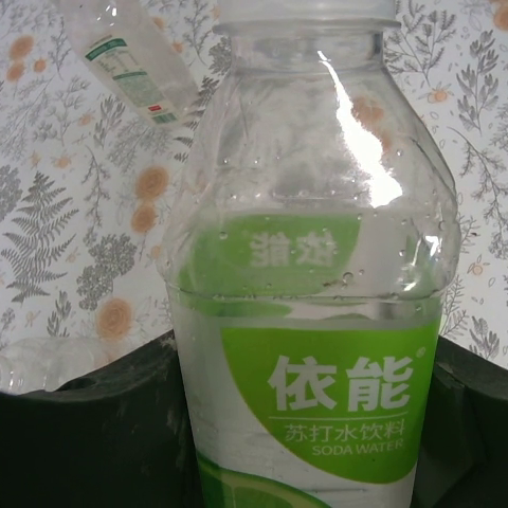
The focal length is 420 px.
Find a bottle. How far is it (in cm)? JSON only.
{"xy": [114, 37], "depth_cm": 34.6}
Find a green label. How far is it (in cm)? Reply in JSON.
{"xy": [339, 396], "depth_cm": 7.5}
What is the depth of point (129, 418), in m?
0.064
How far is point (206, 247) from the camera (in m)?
0.074
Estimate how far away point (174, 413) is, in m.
0.085
